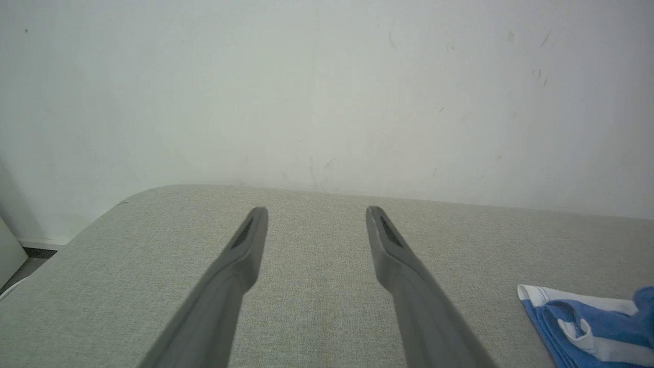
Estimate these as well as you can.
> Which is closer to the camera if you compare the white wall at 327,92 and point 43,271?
Point 43,271.
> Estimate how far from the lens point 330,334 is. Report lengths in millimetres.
190 millimetres.
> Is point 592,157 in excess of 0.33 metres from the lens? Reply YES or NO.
YES.
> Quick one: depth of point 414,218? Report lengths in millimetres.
347 millimetres.
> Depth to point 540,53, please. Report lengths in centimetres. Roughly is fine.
42 centimetres.
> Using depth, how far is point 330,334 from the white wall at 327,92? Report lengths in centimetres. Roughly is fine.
39 centimetres.
